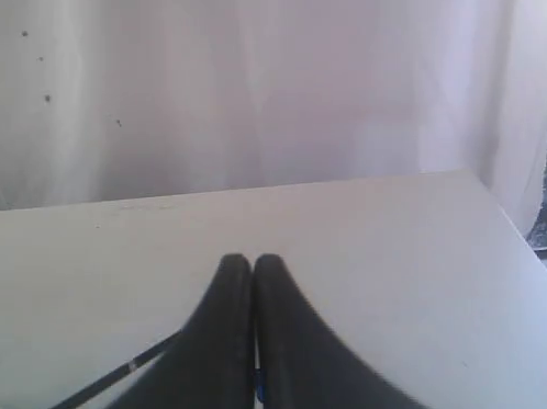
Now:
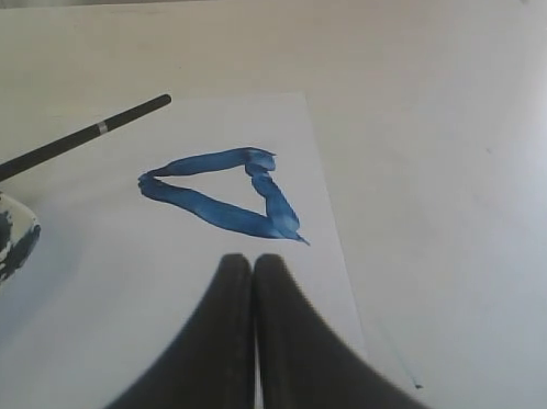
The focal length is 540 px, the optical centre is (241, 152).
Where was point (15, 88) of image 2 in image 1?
[47, 304]
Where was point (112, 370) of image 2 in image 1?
out of view
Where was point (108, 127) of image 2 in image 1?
[136, 365]
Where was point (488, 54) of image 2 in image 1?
[459, 254]
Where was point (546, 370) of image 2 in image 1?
out of view
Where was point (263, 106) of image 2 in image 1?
hidden
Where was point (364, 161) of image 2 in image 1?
hidden
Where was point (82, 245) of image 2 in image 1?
out of view
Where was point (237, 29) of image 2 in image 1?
[240, 227]
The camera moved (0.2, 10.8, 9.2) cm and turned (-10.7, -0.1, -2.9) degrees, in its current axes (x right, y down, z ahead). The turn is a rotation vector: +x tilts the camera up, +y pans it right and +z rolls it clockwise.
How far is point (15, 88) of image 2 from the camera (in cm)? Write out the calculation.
In image 1: (47, 304)
Lens distortion: small
With the camera's turn undone = (47, 304) rotated by (10.7, 0.1, 2.9) degrees = (50, 190)
Parallax in y = 190 − 88 = 102 px
Pixels from centre = 190 − 152 = 38 px
Depth = (focal length × move down − pixels from centre × move ahead) / parallax = (540 × 10.8 − 38 × 9.2) / 102 = (5832 − 349.6) / 102 = 5482.4 / 102 = 53.7 cm
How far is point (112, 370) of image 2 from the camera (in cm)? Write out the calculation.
In image 1: out of view, so can't triangulate
Estimated depth ≈ 28.4 cm
